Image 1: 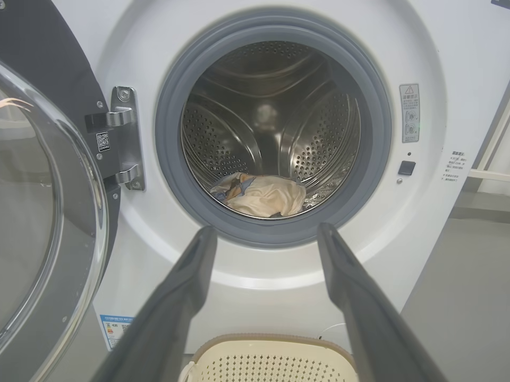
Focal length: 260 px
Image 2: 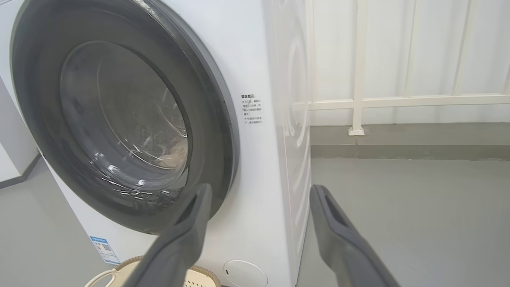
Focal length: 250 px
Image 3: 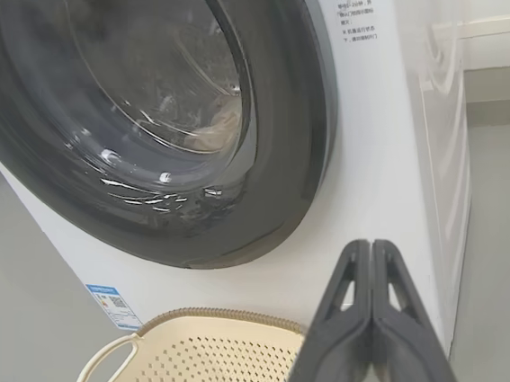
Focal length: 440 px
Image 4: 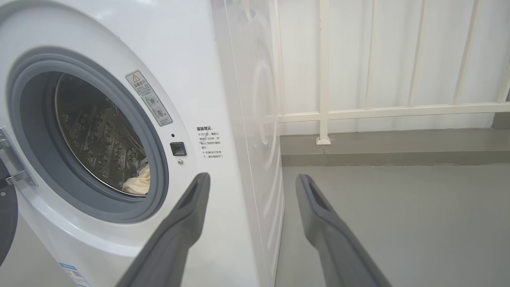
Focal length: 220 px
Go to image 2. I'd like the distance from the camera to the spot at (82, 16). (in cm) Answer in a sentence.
Seen from the camera, the spot at (82, 16) lies at a depth of 37 centimeters.
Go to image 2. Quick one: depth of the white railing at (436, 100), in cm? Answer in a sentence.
The distance from the camera to the white railing at (436, 100) comes out to 113 centimeters.
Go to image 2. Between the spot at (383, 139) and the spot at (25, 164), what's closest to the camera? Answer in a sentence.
Comparing the spot at (383, 139) and the spot at (25, 164), the smaller distance from the camera belongs to the spot at (383, 139).
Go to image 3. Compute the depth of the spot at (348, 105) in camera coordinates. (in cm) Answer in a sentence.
The camera is separated from the spot at (348, 105) by 39 centimeters.
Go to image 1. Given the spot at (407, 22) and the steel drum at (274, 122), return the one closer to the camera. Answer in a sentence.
Out of the spot at (407, 22) and the steel drum at (274, 122), closest to the camera is the spot at (407, 22).
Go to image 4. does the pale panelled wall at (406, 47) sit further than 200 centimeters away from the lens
no
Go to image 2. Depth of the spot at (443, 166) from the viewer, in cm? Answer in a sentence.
As far as I can tell, the spot at (443, 166) is 100 centimeters from the camera.
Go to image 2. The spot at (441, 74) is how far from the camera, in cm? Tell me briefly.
The depth at the spot at (441, 74) is 111 centimeters.
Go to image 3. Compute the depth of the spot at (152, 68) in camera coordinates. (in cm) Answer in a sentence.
The distance from the camera to the spot at (152, 68) comes out to 54 centimeters.
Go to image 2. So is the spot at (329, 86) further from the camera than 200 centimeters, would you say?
no
